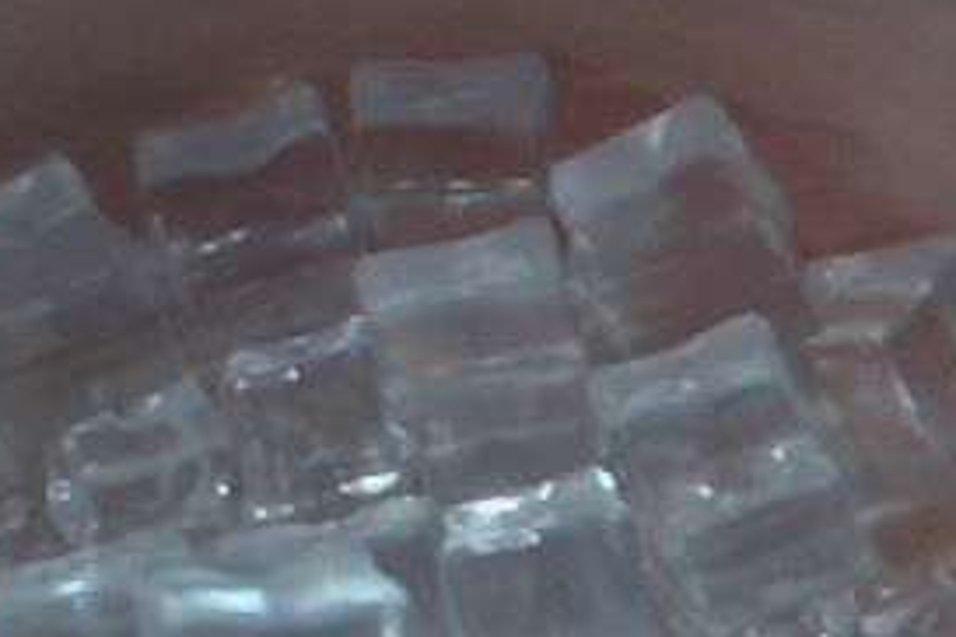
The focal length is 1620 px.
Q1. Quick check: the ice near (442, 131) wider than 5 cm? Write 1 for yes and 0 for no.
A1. 0

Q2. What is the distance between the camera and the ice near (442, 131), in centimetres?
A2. 18.7

